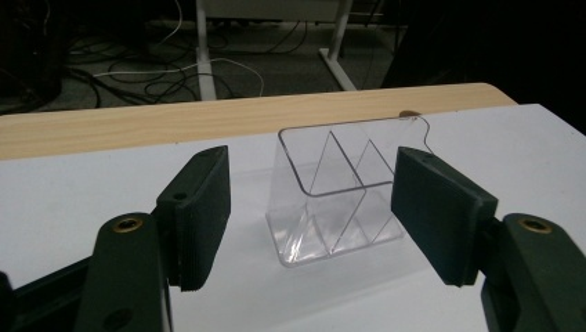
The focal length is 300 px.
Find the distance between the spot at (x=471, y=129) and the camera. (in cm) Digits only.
43.0

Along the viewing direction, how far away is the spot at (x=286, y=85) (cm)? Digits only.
153.7

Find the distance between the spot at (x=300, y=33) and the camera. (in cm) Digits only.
195.0

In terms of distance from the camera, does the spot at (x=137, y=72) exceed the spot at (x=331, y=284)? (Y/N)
Y.

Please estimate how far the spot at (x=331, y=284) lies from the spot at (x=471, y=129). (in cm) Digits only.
32.8

